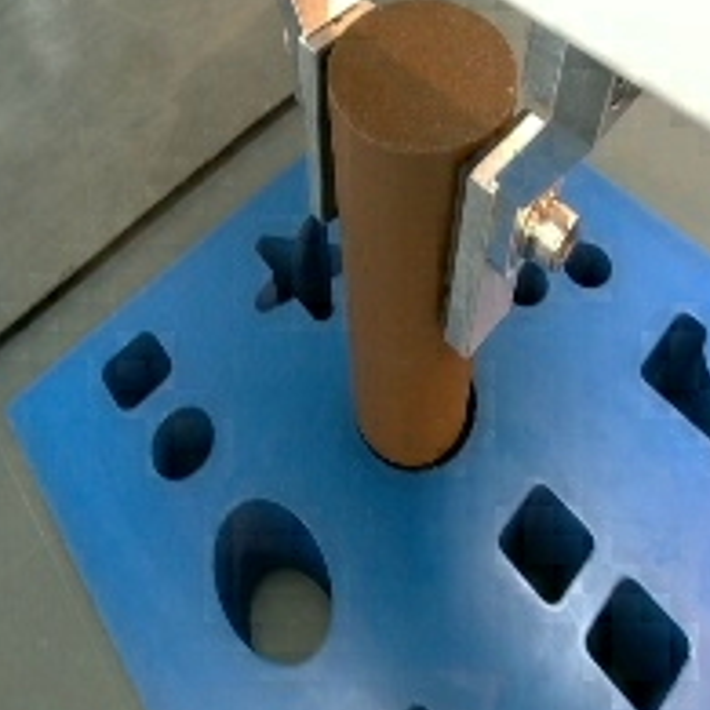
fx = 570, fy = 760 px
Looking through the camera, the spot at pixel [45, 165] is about 30.2 cm away.
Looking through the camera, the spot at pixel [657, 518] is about 17.5 cm away.
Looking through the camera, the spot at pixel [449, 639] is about 16.5 cm away.
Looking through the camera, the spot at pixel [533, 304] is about 23.3 cm away.
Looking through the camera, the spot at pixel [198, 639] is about 17.1 cm away.
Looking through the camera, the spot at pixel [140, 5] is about 32.0 cm away.
